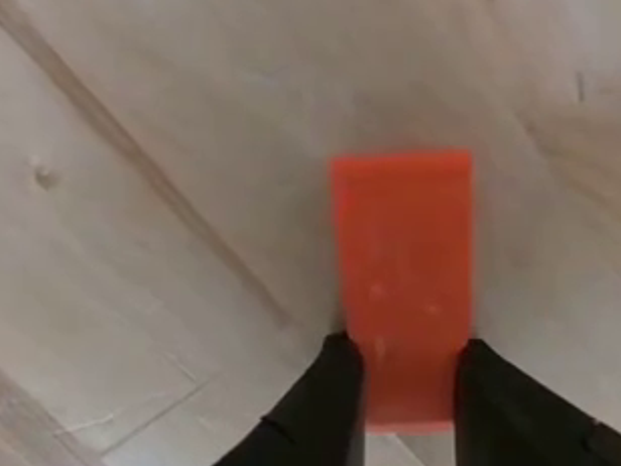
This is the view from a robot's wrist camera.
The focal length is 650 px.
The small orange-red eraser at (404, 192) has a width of 2 centimetres.
